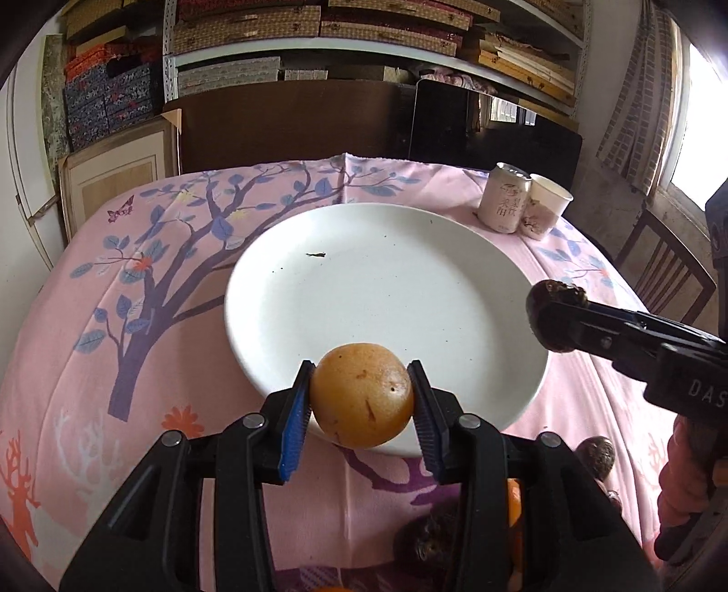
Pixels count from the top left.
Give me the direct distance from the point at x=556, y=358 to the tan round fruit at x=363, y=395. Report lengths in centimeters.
21.7 cm or so.
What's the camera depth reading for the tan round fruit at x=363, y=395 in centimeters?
The depth is 9.1 cm.
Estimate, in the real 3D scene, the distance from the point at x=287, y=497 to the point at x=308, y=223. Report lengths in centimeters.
roughly 23.6 cm
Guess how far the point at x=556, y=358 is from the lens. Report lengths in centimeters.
21.0 cm.
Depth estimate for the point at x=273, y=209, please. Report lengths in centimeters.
That's 33.0 cm.
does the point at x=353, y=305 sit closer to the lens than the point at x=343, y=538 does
No
